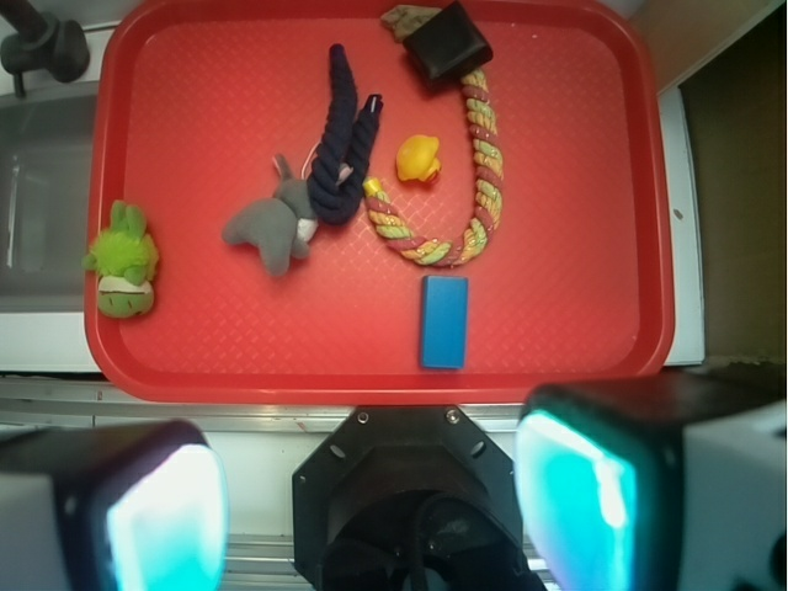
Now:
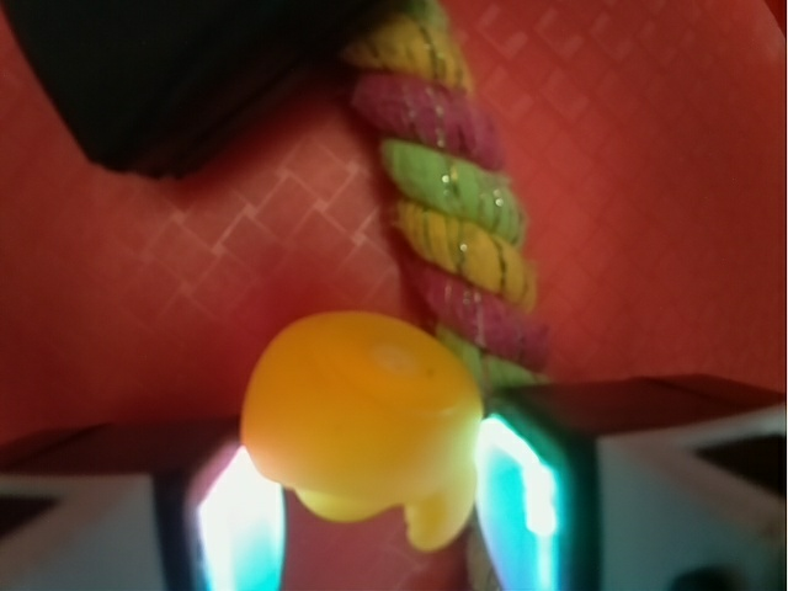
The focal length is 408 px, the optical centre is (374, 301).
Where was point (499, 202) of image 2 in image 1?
[490, 112]
